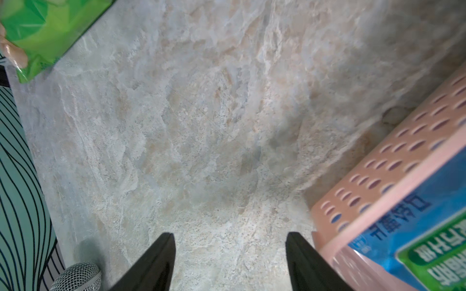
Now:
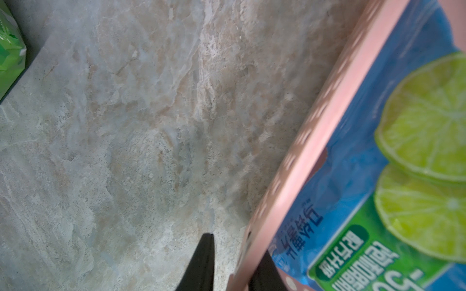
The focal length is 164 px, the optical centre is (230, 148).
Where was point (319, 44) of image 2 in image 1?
out of view
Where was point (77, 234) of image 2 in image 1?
[127, 155]
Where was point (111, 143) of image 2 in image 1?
[174, 77]
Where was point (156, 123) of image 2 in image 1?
[220, 61]
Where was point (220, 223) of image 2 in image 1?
[264, 161]
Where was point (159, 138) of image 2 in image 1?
[220, 75]
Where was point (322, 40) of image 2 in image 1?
out of view
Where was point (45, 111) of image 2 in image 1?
[119, 44]
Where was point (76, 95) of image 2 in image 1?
[150, 31]
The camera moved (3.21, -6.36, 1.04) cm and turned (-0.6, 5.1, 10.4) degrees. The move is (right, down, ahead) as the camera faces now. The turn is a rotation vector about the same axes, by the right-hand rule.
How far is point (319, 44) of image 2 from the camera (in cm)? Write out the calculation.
Same point in image 1: out of view, so can't triangulate
Depth: about 13.6 cm
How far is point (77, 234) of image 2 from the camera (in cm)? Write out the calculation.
Same point in image 1: (127, 155)
Lens distortion: small, but non-square pixels can throw off triangulation
Depth: about 19.8 cm
